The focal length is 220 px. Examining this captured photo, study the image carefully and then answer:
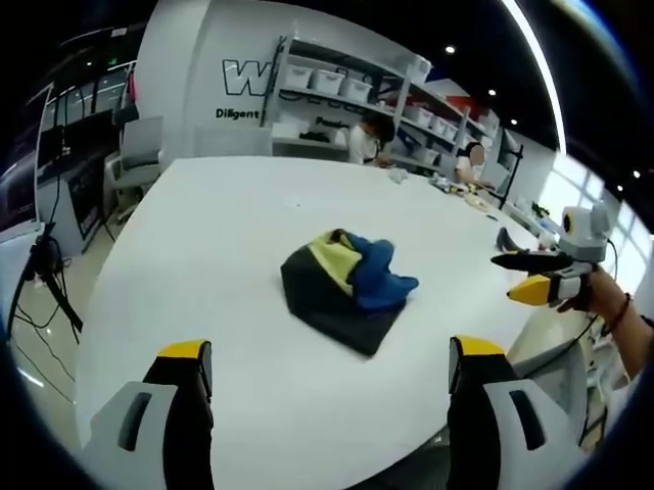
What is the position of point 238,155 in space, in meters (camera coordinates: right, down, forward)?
(-0.505, -0.478, 1.021)

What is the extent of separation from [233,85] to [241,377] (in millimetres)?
2718

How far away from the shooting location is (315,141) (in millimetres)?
2047

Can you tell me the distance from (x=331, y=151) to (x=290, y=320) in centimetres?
264.2

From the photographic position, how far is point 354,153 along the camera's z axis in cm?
172.5

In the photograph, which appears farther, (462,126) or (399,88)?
(462,126)

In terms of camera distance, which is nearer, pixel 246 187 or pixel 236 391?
pixel 236 391

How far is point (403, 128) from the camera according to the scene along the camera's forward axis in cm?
309.6

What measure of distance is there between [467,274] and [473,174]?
87.22 inches

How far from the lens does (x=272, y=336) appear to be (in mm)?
256

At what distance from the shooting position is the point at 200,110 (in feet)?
5.747

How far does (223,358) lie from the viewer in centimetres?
21.0

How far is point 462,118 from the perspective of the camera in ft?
9.131

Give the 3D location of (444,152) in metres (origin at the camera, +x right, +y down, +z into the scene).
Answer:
(2.099, -1.729, 3.427)

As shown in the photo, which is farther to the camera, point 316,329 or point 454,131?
point 454,131

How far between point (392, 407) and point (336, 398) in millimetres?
71

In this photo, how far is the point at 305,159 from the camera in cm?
109.3
